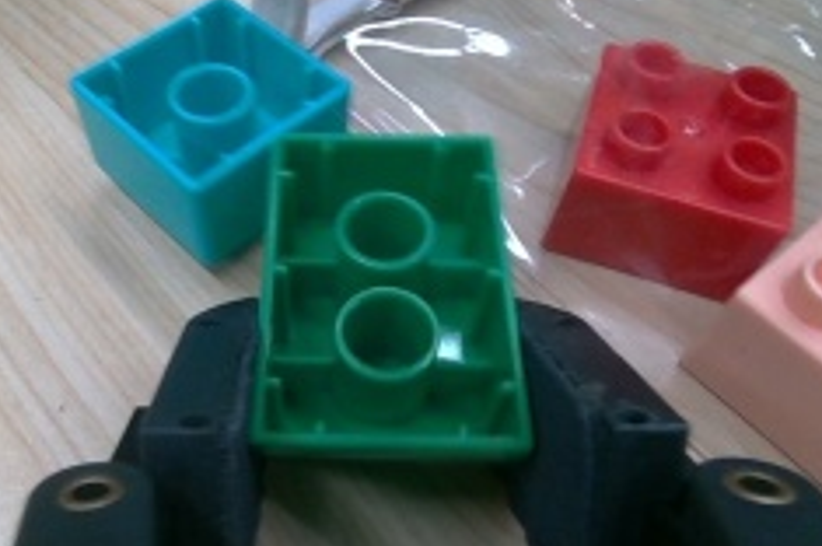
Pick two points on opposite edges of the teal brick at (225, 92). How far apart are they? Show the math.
True size ≈ 3.6 cm
Edge pixels: (131, 194), (281, 33)
Size in the image = √((281 - 131)² + (194 - 33)²) = 220 px
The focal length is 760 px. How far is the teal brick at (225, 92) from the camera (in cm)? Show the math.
Distance from the camera = focal length · true size / size in the image = 760 · 3.6 / 220 = 12.4 cm
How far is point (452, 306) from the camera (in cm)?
9.1
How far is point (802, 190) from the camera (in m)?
0.136
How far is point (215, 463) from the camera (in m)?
0.068
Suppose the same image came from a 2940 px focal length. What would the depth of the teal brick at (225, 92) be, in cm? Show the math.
Distance from the camera = focal length · true size / size in the image = 2940 · 3.6 / 220 = 48.1 cm
